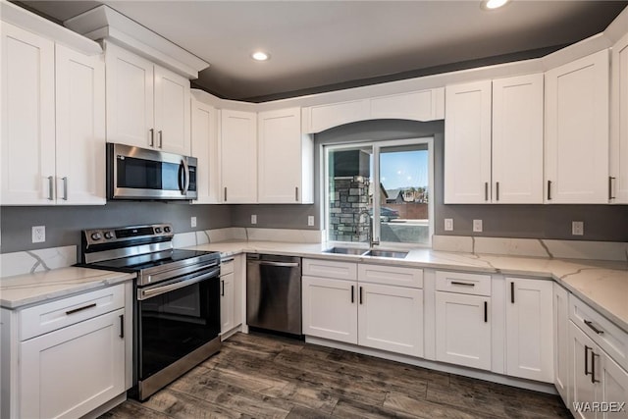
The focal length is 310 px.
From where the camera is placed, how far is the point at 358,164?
351 centimetres

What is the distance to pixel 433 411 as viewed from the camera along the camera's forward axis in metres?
2.02

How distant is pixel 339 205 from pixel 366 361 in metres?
1.68

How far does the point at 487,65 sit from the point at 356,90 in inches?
48.4

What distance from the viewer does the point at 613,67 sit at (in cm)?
193

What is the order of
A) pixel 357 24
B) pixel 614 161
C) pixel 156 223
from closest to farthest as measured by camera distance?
1. pixel 614 161
2. pixel 357 24
3. pixel 156 223

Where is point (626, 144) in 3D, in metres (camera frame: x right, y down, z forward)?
(1.85, -0.38, 1.82)

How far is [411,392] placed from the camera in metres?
2.22

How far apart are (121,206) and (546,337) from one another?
11.2 feet

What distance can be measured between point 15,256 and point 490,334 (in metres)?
3.29

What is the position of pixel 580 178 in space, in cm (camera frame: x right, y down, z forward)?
(186, -22, 215)

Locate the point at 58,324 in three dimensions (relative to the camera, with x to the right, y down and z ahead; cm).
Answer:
(-142, 64, 171)

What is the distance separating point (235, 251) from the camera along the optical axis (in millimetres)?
3055

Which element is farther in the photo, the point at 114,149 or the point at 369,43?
the point at 369,43

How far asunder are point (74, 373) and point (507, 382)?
9.55 ft

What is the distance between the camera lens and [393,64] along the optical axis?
3.03 m

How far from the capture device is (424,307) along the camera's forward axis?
249 cm

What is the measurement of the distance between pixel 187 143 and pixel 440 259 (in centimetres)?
249

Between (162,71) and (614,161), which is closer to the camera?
(614,161)

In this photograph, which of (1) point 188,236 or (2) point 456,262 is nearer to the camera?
(2) point 456,262

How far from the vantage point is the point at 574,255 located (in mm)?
2539

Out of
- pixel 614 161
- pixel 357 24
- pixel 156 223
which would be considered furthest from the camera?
pixel 156 223

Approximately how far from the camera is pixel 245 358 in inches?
107
